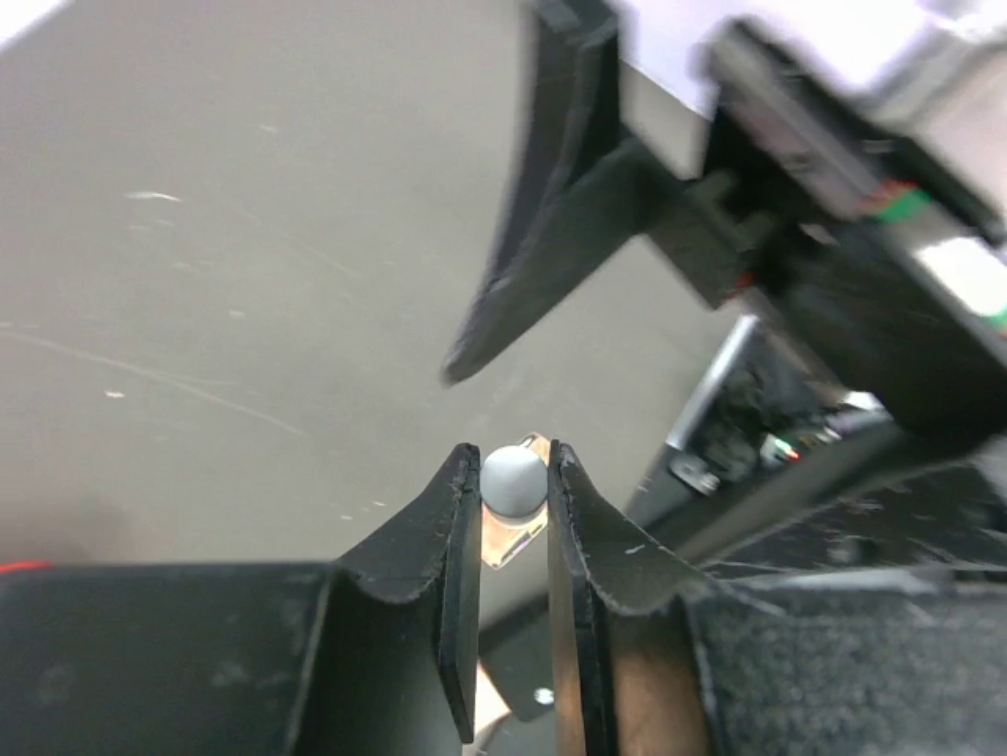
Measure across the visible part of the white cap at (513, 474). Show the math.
True size ≈ 1.7 cm
Opposite edges: (513, 446), (513, 523)
Apparent size = 523 - 446 = 77 px
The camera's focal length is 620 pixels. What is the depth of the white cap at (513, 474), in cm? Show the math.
Depth = focal length · true size / apparent size = 620 · 1.7 / 77 = 13.7 cm
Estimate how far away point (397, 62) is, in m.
0.622
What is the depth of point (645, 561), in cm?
8.0
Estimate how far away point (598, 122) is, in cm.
13.5
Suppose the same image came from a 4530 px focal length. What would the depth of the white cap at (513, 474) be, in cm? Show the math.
Depth = focal length · true size / apparent size = 4530 · 1.7 / 77 = 100.0 cm
